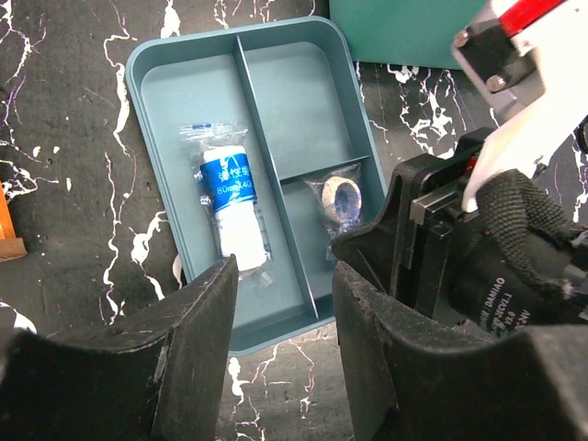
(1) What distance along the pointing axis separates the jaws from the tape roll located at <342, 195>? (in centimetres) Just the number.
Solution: 10.9
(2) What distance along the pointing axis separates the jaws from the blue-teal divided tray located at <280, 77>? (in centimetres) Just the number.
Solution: 18.2
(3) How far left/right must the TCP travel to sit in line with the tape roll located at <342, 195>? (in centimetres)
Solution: 4.2 to the right
